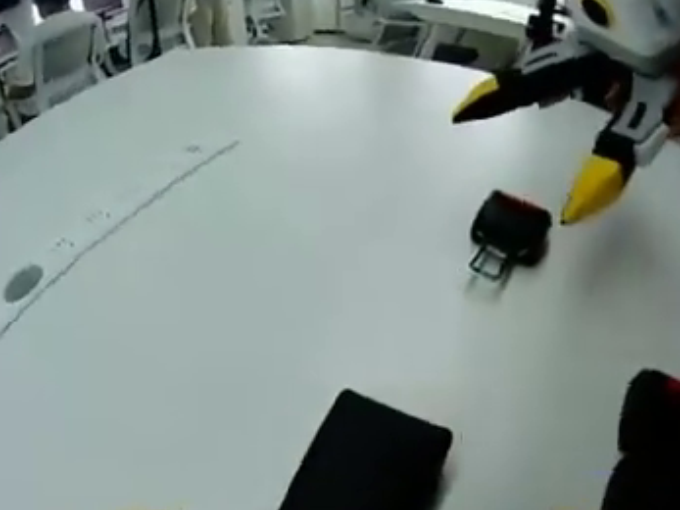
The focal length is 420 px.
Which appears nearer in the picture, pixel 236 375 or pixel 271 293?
pixel 236 375

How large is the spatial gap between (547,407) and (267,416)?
14.1 cm

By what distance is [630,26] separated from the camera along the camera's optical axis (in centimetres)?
18.4

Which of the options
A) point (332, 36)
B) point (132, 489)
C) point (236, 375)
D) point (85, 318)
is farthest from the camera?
point (332, 36)

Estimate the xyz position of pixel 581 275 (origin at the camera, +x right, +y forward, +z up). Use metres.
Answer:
(0.167, 0.255, -0.009)

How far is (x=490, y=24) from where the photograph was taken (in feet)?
4.339

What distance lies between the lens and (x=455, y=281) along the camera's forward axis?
0.249 m

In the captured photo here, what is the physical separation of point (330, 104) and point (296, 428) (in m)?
0.391

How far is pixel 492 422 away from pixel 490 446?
13mm

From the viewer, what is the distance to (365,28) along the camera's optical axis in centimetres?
402.1

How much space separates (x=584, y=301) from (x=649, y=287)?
7.2 centimetres

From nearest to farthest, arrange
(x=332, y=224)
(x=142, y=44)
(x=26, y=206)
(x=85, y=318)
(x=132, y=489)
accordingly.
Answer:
1. (x=132, y=489)
2. (x=85, y=318)
3. (x=332, y=224)
4. (x=26, y=206)
5. (x=142, y=44)

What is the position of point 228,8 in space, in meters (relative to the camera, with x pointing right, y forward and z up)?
(-0.896, 2.860, 2.025)

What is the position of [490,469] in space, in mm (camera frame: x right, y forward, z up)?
(68, 159, -94)

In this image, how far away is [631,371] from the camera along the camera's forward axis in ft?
0.639

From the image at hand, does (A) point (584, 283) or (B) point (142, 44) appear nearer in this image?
(A) point (584, 283)

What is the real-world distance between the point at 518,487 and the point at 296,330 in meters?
0.139

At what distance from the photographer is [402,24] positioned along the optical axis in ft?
6.910

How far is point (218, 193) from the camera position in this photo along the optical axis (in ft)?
1.080

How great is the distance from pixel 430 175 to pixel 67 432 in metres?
0.323

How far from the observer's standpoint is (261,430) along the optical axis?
0.177m

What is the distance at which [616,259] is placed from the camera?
0.884 feet

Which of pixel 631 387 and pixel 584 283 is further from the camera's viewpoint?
pixel 584 283
